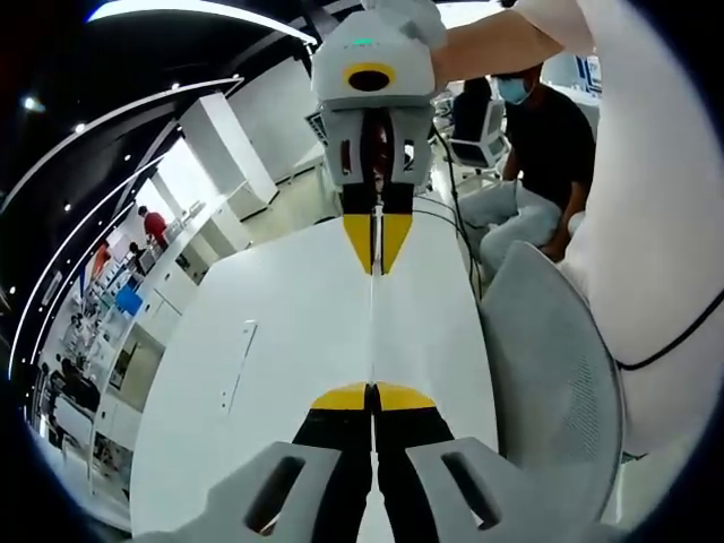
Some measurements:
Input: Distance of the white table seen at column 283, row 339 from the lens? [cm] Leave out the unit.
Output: 55.4
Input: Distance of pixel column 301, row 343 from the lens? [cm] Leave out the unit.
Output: 52.8
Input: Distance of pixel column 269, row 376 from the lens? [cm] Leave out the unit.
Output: 48.7
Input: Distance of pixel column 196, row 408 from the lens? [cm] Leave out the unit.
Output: 47.2
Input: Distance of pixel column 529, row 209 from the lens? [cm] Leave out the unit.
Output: 74.2
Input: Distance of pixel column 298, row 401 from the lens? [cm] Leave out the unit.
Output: 42.0
